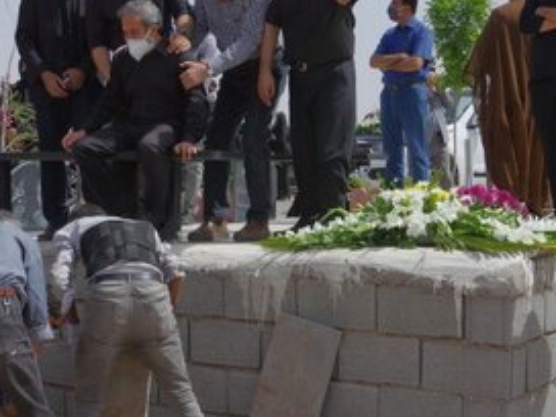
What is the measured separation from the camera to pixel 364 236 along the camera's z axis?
6.30 meters

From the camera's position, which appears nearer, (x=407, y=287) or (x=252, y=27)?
(x=407, y=287)

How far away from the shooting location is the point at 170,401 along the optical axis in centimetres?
574

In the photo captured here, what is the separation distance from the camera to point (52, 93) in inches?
304

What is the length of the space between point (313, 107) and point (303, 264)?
1.26 meters

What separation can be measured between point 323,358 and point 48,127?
284 cm

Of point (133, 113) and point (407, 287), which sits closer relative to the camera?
point (407, 287)

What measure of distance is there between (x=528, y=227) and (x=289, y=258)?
4.01 ft

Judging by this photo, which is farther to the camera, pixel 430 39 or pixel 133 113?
pixel 430 39

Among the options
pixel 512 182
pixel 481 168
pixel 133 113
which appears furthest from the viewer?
pixel 481 168

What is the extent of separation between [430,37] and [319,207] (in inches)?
119

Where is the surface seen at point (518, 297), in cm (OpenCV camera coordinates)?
(109, 40, 567)

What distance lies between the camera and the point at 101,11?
24.4 ft

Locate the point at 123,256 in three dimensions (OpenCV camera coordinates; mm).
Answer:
(-701, 218, 5673)

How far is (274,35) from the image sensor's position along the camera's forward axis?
7117 mm

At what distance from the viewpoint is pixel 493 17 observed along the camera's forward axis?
873cm

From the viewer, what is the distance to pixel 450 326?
5749 mm

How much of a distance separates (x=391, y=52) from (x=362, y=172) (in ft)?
21.8

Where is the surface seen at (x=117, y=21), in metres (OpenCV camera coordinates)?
(-0.96, -1.12, 7.47)

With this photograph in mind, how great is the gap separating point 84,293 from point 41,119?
8.18ft

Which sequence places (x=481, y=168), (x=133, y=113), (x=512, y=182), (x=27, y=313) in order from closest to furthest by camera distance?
(x=27, y=313) < (x=133, y=113) < (x=512, y=182) < (x=481, y=168)

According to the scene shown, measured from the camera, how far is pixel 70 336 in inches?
273

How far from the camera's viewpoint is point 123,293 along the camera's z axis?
5595 millimetres
